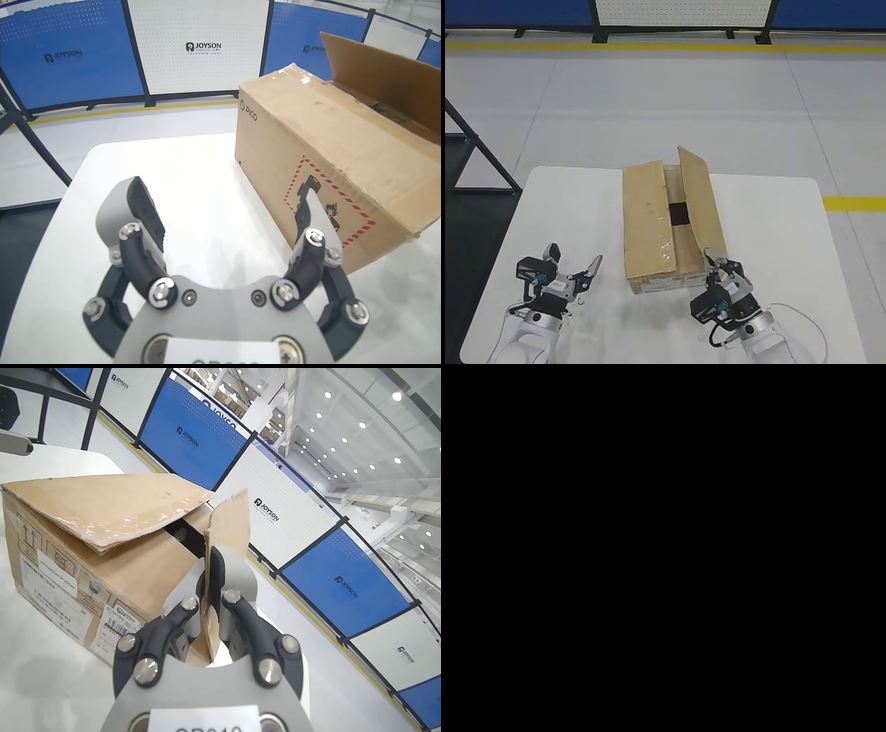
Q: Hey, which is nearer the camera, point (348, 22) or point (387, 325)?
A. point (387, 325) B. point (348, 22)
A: A. point (387, 325)
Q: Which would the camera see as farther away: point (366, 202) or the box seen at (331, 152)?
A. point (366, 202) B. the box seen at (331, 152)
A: B. the box seen at (331, 152)
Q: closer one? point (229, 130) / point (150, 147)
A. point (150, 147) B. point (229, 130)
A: A. point (150, 147)
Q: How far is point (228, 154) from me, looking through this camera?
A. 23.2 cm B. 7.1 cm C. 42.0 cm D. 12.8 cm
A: C. 42.0 cm
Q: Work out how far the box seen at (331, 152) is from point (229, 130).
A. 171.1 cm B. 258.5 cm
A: A. 171.1 cm
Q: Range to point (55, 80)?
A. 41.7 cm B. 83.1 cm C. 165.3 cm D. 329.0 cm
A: C. 165.3 cm
